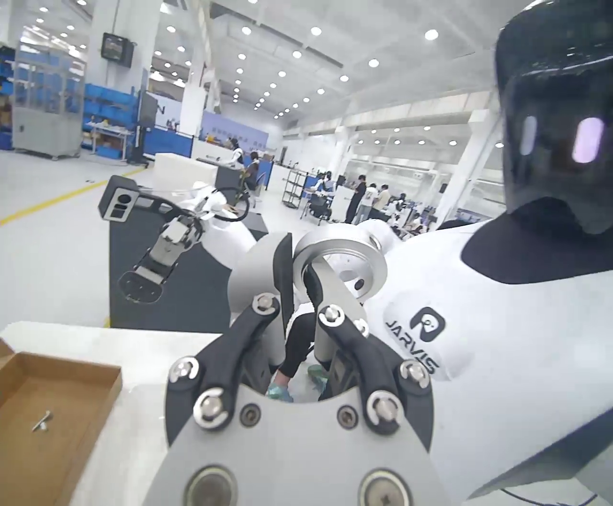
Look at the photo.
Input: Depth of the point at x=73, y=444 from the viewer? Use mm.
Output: 368 mm
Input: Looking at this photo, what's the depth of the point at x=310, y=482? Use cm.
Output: 4.6 cm
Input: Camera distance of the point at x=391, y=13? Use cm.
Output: 345.1 cm
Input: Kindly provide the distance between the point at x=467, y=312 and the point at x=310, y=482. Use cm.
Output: 22.9 cm
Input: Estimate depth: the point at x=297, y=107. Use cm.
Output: 703.3 cm
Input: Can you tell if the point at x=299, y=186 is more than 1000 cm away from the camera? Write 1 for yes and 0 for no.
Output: 0
